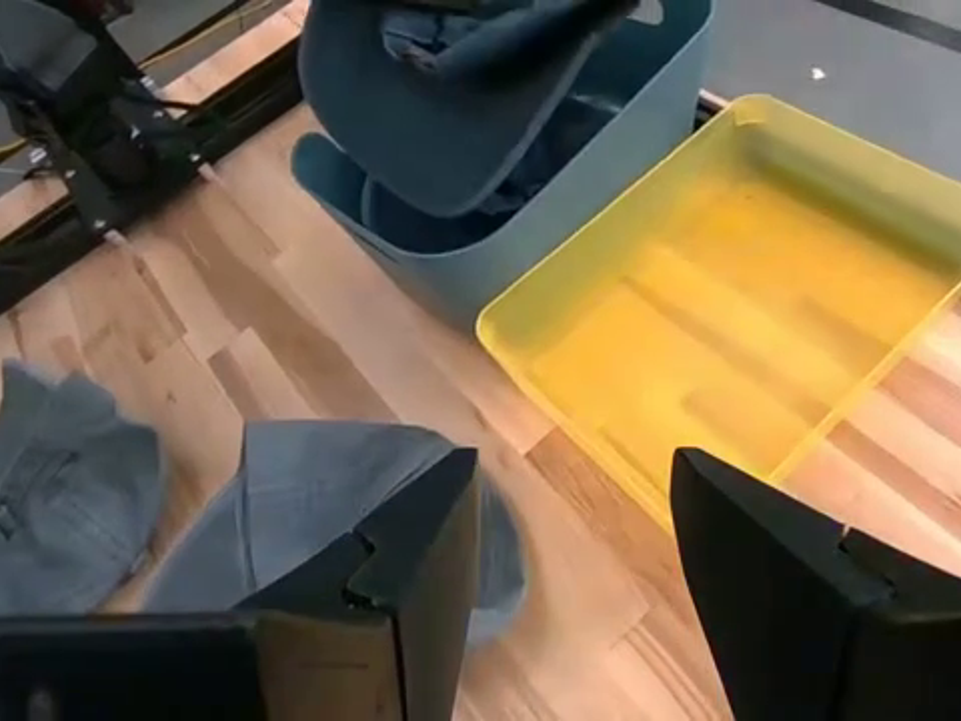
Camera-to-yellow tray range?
16.9 in

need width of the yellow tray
10.0 in

